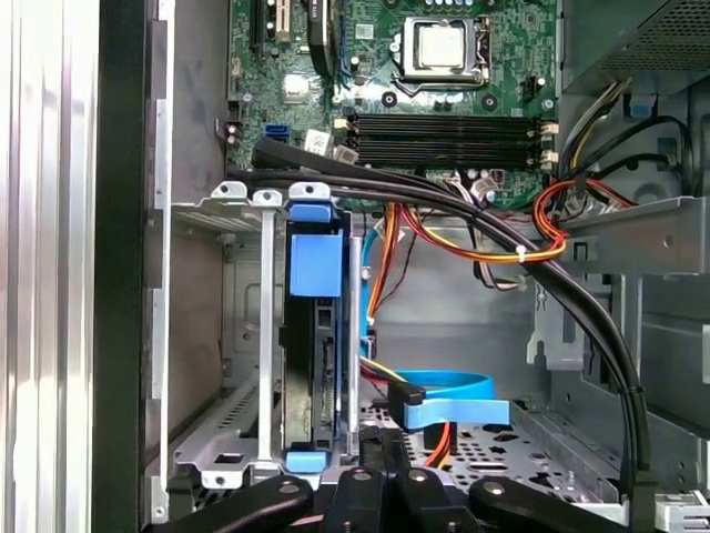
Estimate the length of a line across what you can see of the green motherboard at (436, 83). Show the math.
Real size: about 24.3 cm
Opposite edges: (229, 83), (555, 83)
Size in pixels = 555 - 229 = 326 px
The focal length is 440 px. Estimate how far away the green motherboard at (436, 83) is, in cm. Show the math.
Depth = focal length * real size / size in pixels = 440 * 24.3 / 326 = 32.8 cm
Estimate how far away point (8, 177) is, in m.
0.35
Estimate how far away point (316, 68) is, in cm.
29.0
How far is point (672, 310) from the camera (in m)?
0.26
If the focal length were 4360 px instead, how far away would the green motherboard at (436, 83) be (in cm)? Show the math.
Depth = focal length * real size / size in pixels = 4360 * 24.3 / 326 = 325.0 cm
